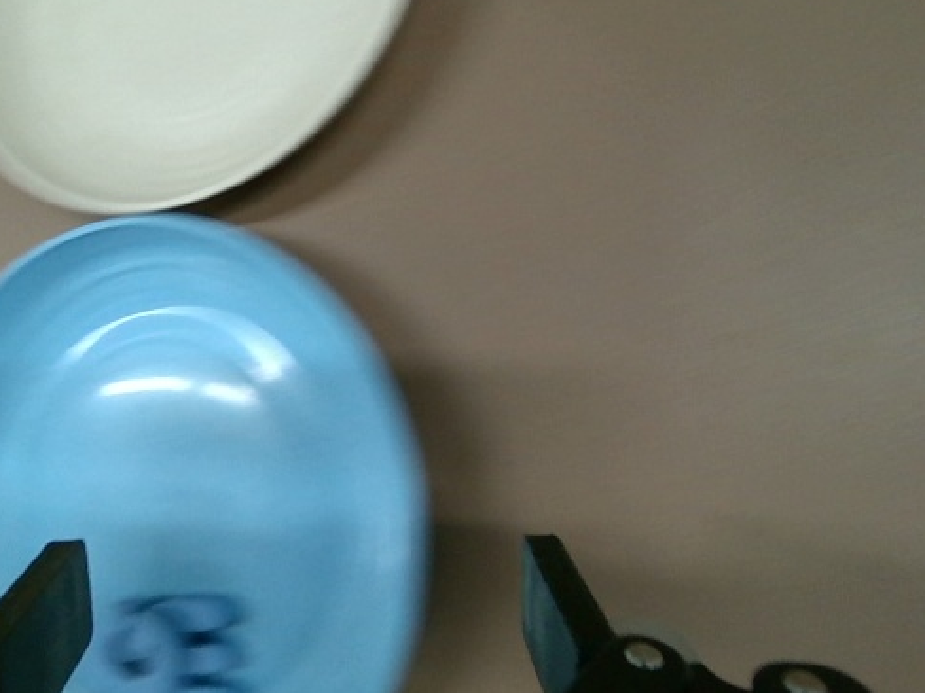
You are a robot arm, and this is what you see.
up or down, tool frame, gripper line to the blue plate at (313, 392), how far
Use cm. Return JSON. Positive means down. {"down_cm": -1.3}
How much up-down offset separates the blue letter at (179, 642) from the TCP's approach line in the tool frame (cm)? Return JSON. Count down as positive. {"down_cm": 7.2}
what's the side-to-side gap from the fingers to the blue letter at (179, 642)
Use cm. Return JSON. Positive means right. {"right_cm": -4.8}
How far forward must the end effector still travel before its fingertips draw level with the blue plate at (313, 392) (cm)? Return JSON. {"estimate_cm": 8.5}
